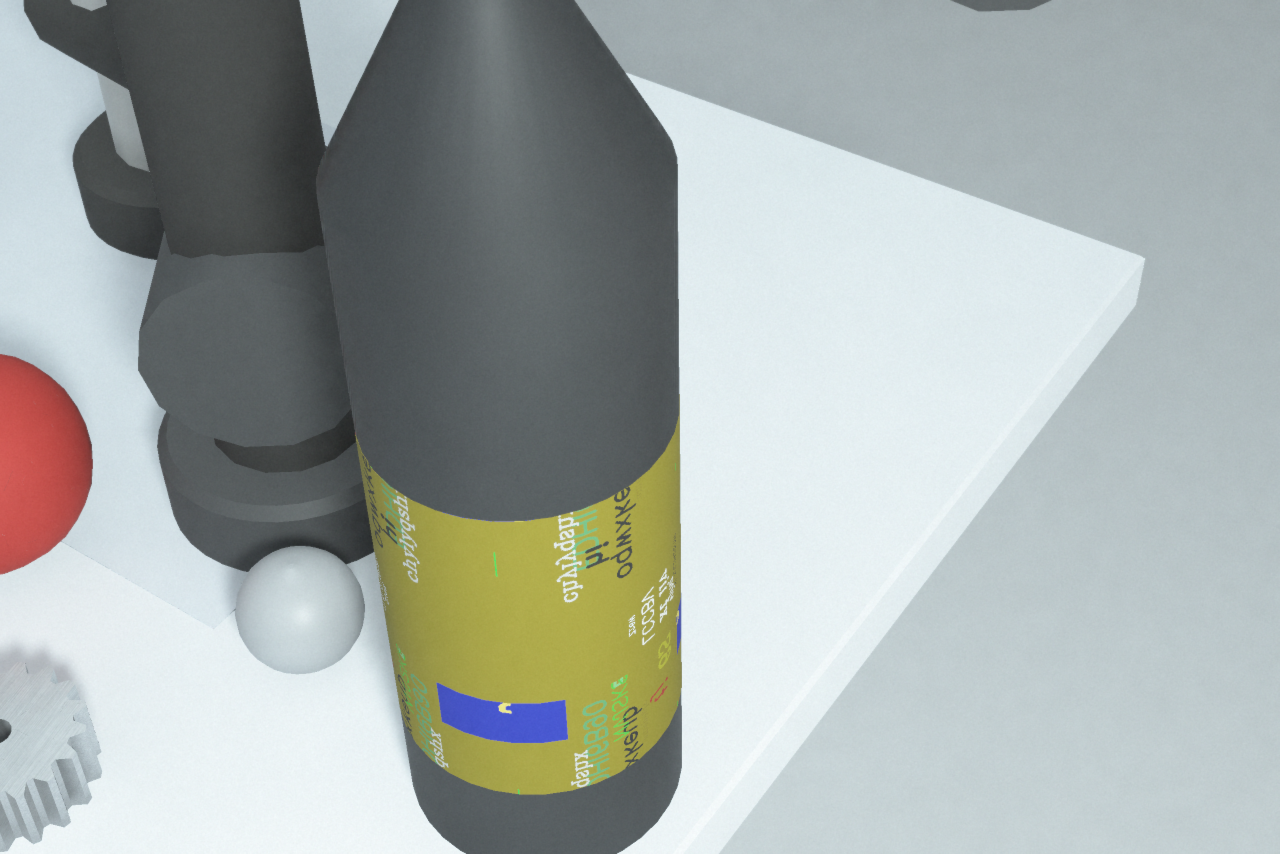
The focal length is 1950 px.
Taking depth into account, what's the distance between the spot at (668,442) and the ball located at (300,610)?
roughly 17.5 cm
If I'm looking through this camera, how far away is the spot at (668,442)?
roughly 51.4 cm
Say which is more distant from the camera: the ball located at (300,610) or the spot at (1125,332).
the spot at (1125,332)
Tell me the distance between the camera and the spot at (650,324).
roughly 47.6 cm
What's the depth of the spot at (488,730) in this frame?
roughly 55.5 cm
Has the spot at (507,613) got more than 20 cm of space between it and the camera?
yes
